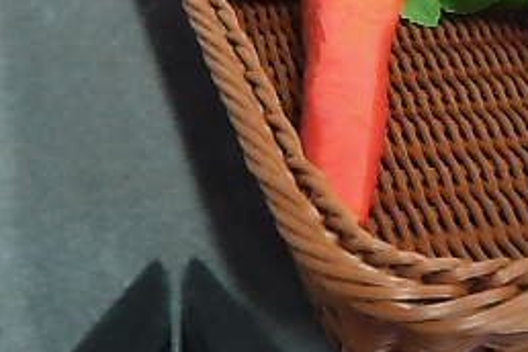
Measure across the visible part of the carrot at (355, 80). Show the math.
Physical size ~ 2.8 cm
Edge pixels: (305, 74), (387, 85)
Size in the image = sqrt((387 - 305)**2 + (85 - 74)**2) = 83 px
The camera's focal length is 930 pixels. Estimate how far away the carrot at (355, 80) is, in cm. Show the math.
Distance = focal length * physical size / size in the image = 930 * 2.8 / 83 = 31.4 cm
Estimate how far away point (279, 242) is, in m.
0.30
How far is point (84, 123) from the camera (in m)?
0.35
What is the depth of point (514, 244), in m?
0.29
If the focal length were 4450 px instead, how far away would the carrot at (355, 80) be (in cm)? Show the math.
Distance = focal length * physical size / size in the image = 4450 * 2.8 / 83 = 150.1 cm
